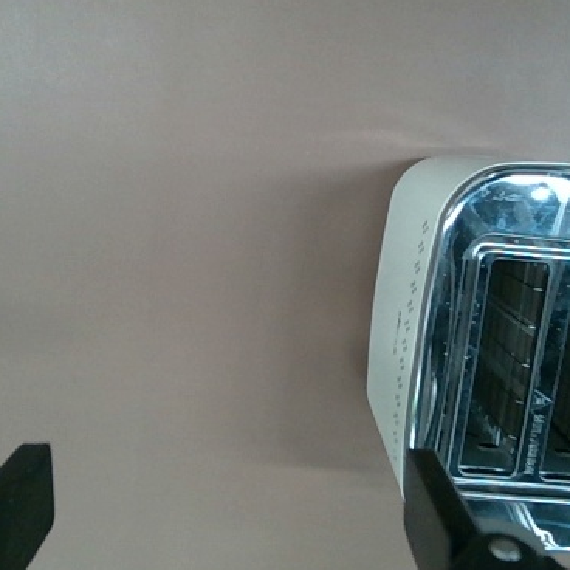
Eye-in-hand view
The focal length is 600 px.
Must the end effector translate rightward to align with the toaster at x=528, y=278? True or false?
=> true
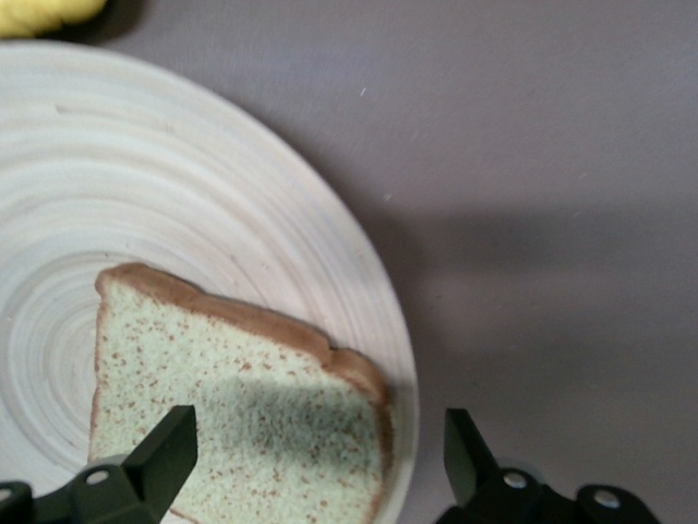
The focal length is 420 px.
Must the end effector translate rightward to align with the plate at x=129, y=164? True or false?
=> false
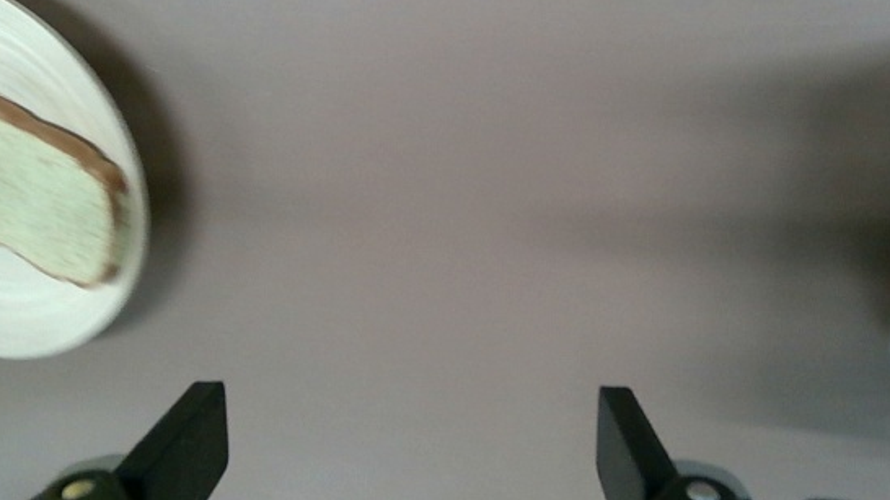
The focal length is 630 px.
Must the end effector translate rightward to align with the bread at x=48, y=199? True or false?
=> false
